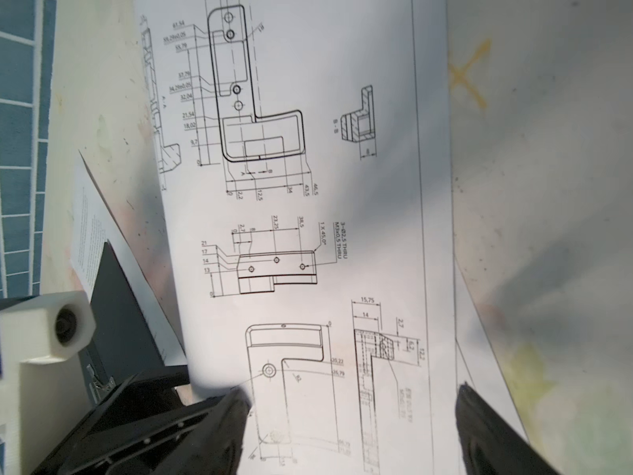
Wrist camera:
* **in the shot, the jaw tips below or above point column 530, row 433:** above
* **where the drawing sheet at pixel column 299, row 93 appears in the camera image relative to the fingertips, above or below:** above
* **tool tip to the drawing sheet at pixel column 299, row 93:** 13 centimetres
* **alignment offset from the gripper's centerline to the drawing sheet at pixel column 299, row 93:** 2 centimetres left, 9 centimetres up
